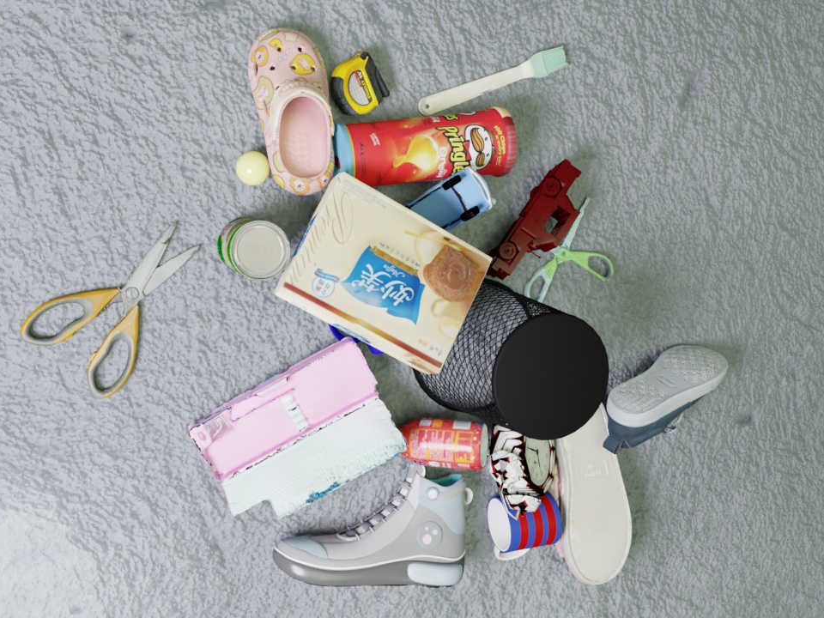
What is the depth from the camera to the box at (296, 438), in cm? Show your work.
Opposite edges: (213, 473), (377, 383)
Physical size across the line of sight ≈ 22.9 cm
Apparent size = sqrt((377 - 213)^2 + (473 - 383)^2) = 187 px
Focal length ≈ 790 px
Distance = focal length * physical size / apparent size = 790 * 22.9 / 187 = 96.7 cm
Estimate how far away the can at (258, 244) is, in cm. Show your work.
Opposite edges: (217, 248), (290, 248)
Physical size across the line of sight ≈ 8.4 cm
Apparent size = 290 - 217 = 73 px
Distance = focal length * physical size / apparent size = 790 * 8.4 / 73 = 90.9 cm
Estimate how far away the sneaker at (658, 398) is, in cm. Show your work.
Opposite edges: (604, 446), (725, 357)
Physical size across the line of sight ≈ 21.2 cm
Apparent size = sqrt((725 - 604)^2 + (446 - 357)^2) = 150 px
Distance = focal length * physical size / apparent size = 790 * 21.2 / 150 = 111.7 cm
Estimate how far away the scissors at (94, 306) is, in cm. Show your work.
Opposite edges: (198, 247), (89, 386)
Physical size across the line of sight ≈ 20.5 cm
Apparent size = sqrt((198 - 89)^2 + (386 - 247)^2) = 177 px
Distance = focal length * physical size / apparent size = 790 * 20.5 / 177 = 91.5 cm
